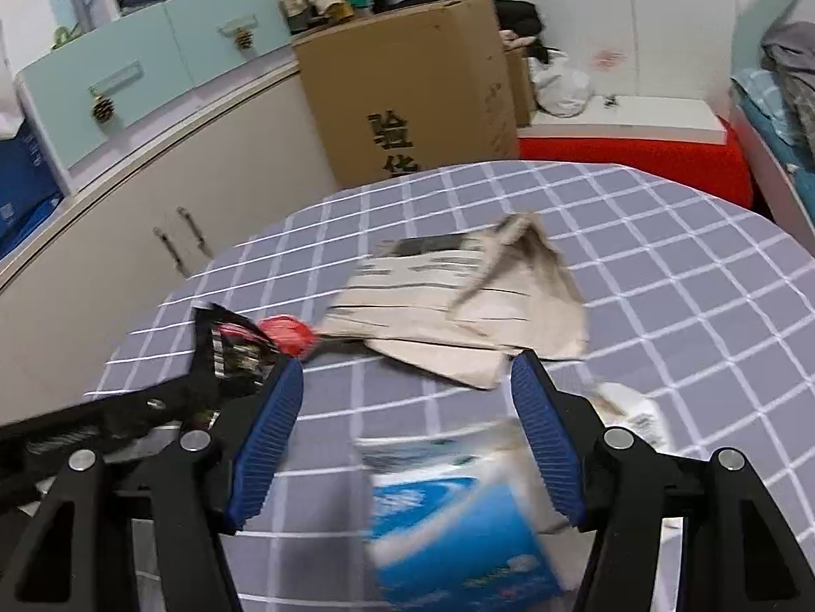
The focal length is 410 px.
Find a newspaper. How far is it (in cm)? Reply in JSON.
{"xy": [451, 304], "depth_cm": 22.3}
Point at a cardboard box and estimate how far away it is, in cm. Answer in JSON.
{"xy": [522, 87], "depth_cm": 116.8}
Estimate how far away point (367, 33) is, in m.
0.84
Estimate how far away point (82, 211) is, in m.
0.57
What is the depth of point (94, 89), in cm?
61.8
